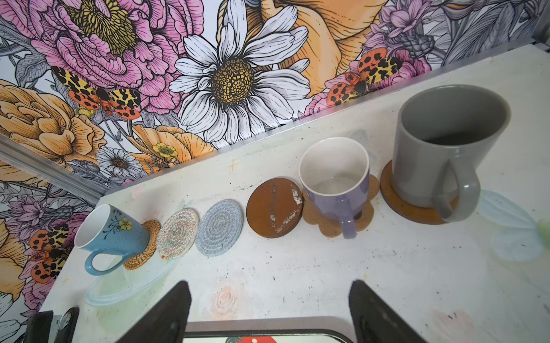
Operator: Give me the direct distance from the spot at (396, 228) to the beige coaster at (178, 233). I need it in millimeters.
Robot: 400 millimeters.
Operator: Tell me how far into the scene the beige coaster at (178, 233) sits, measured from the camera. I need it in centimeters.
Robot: 41.4 centimeters.
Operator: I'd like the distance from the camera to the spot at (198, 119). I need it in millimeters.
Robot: 483 millimeters.
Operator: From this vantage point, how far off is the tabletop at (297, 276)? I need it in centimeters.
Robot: 28.2 centimeters.
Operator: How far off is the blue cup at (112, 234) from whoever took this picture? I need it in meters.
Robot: 0.361 meters.
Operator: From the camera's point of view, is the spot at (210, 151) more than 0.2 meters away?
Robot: Yep.
